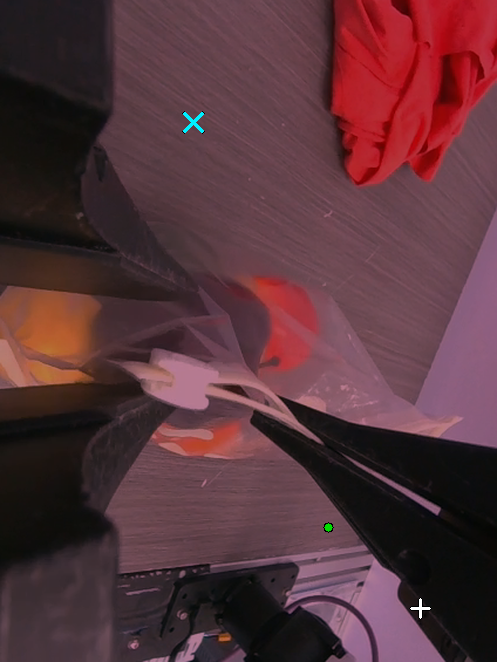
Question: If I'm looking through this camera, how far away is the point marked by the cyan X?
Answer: 35.0 cm

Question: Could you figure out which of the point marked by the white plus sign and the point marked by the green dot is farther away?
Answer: The point marked by the green dot

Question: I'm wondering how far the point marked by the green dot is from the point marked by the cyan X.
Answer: 54.4 cm

